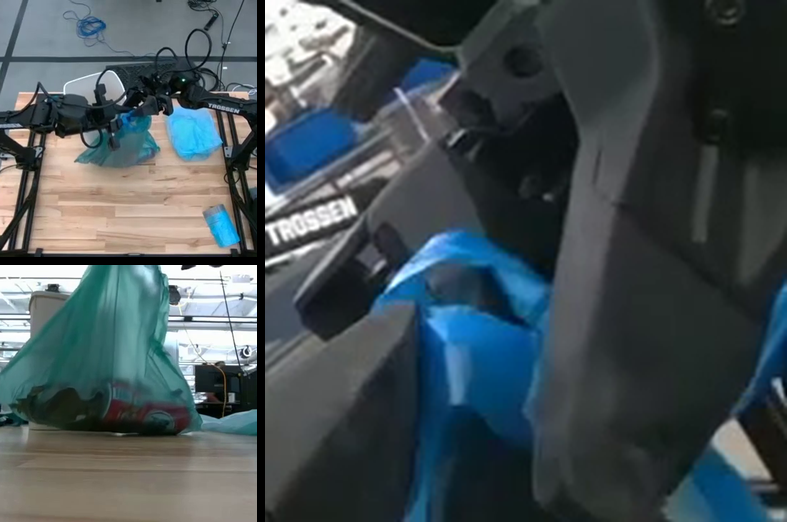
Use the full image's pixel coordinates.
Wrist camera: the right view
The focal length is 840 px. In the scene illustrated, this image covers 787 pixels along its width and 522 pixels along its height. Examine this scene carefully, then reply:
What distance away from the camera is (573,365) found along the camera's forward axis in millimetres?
101

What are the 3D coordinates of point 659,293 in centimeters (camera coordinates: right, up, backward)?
(1.6, -0.4, -10.4)

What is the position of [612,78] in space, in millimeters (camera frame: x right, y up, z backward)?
(12, 25, -113)

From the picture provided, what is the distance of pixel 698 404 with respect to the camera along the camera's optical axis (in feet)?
0.34

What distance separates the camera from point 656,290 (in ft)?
0.34

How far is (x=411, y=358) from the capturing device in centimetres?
9.8

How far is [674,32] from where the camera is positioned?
110 mm

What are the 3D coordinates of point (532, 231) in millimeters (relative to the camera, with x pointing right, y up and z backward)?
(1, 6, -162)

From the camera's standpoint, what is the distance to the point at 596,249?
104 mm

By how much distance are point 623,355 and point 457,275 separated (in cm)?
4.0

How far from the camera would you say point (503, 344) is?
0.11 metres

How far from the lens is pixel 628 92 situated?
11.0cm

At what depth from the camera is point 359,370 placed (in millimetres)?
85
